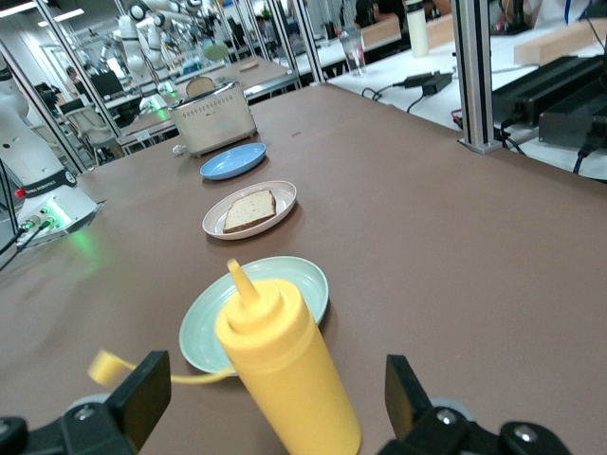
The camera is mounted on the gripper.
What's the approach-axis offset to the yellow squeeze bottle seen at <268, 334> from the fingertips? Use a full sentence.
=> Only counting the approach direction, the yellow squeeze bottle seen at <268, 334> is forward of the fingertip plane by 0.044 m.
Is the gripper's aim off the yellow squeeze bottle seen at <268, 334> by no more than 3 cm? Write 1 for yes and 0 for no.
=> 1
